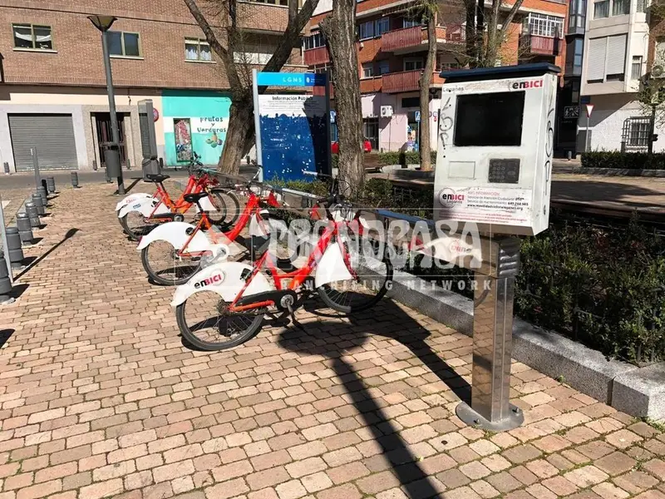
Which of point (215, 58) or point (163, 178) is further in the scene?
point (215, 58)

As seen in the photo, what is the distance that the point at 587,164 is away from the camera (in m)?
23.2

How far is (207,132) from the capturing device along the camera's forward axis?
30578 mm

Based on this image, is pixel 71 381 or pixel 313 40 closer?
pixel 71 381

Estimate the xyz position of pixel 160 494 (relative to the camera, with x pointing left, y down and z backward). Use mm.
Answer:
(866, 1229, -2770)

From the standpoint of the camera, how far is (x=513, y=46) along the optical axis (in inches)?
1416

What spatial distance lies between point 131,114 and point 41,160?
189 inches

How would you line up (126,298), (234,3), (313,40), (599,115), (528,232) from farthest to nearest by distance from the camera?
1. (313,40)
2. (599,115)
3. (234,3)
4. (126,298)
5. (528,232)

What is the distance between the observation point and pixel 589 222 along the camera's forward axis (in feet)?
17.1

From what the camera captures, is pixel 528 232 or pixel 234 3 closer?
pixel 528 232

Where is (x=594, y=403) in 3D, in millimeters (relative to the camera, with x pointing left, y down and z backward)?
(-1664, 978, -3500)

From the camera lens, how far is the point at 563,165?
89.2 ft

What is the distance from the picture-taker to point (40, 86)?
25828 mm

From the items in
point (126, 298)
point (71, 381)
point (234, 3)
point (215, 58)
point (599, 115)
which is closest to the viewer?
point (71, 381)

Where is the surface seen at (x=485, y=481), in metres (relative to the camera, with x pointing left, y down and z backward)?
(-0.78, 1.18, -2.82)

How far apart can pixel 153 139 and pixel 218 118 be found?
3936 mm

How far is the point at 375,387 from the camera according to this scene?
3.84 meters

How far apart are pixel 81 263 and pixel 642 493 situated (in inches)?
280

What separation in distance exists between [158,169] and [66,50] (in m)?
17.5

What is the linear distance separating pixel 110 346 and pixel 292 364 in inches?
64.6

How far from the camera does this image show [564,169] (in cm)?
2511

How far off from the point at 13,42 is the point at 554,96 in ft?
92.3

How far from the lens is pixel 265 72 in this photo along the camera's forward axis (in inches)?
401
